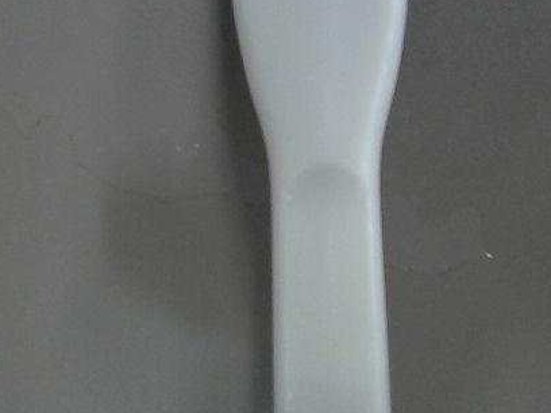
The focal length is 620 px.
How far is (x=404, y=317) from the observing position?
20.7 centimetres

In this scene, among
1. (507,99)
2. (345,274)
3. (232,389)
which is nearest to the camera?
(345,274)

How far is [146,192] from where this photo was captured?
7.94 inches

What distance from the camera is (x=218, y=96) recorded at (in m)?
0.195

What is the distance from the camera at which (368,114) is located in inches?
6.02

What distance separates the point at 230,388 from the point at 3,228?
0.092 metres

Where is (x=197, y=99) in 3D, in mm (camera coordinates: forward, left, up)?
(195, 24, 34)

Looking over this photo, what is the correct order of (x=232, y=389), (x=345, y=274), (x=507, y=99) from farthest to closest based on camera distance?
(x=232, y=389) > (x=507, y=99) > (x=345, y=274)

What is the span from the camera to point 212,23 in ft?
0.626

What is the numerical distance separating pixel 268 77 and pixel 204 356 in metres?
0.102

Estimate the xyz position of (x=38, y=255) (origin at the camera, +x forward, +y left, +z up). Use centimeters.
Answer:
(20.7, 7.8, -1.6)

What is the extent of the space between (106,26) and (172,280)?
84mm

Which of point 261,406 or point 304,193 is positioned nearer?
point 304,193

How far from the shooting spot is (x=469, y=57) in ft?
0.625

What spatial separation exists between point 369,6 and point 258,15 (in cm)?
2.8

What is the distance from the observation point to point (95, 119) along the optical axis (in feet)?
0.649

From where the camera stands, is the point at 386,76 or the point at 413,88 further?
the point at 413,88

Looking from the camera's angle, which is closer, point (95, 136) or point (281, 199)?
point (281, 199)

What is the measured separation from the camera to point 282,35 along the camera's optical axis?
15.4 centimetres

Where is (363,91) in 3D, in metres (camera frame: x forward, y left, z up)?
(0.153, -0.022, 0.028)

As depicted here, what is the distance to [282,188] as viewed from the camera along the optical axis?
0.153 metres

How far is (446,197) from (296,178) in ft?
0.223

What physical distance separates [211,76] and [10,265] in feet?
0.301
